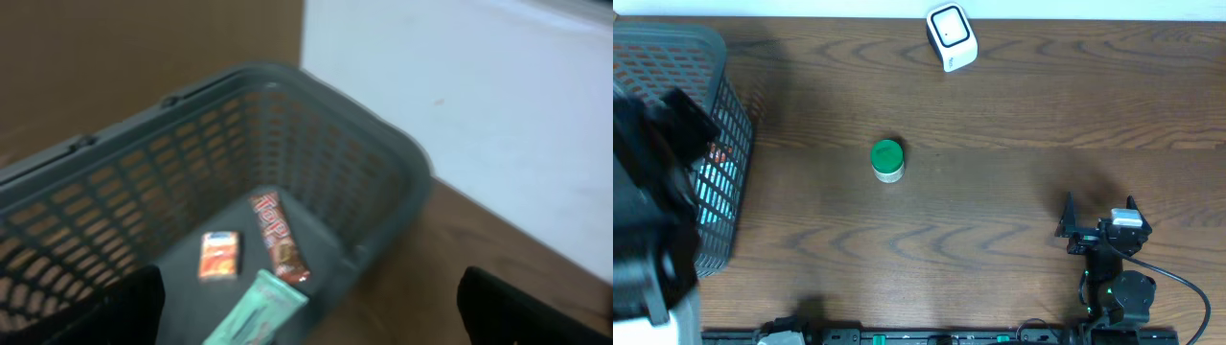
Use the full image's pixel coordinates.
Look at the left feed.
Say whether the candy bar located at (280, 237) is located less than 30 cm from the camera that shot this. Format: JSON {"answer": false}
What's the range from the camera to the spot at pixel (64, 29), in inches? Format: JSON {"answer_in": 15.9}
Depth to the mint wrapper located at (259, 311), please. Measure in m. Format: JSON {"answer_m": 0.432}
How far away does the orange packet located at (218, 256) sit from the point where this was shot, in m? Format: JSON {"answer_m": 0.479}
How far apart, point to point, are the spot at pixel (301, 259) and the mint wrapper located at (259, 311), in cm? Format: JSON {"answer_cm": 10.8}
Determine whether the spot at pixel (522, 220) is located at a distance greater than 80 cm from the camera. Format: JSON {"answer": false}
